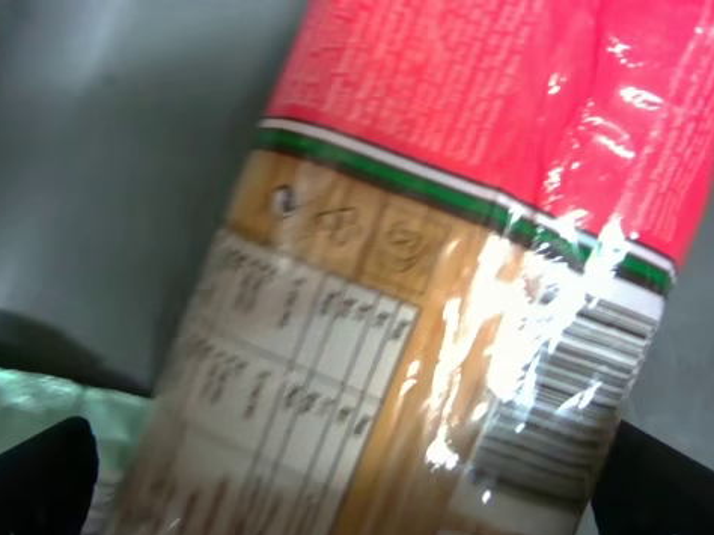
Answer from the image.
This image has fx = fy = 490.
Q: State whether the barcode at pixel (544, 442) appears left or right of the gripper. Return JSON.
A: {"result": "right"}
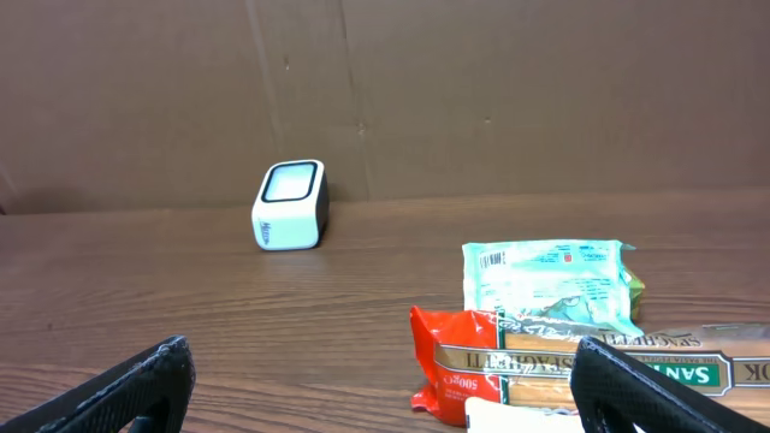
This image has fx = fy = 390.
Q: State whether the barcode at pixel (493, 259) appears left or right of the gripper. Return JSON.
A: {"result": "right"}
